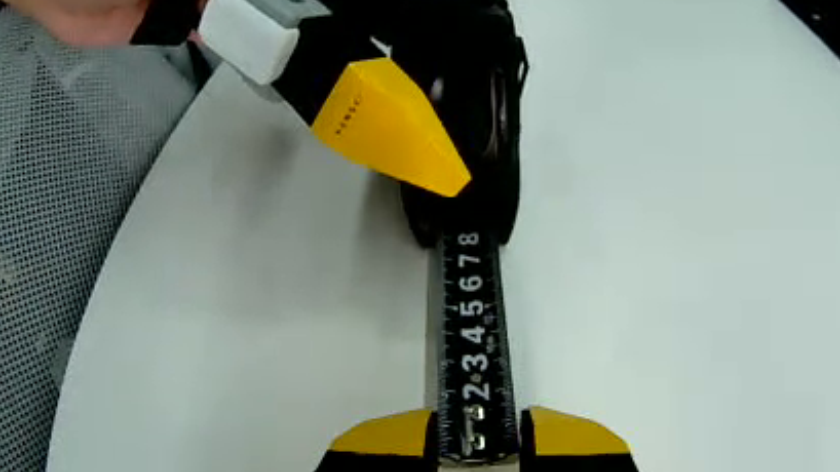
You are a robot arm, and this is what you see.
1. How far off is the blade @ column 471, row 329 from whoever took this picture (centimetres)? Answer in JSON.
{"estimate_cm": 12.6}
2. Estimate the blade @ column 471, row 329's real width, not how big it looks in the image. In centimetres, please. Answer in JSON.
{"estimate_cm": 1.9}
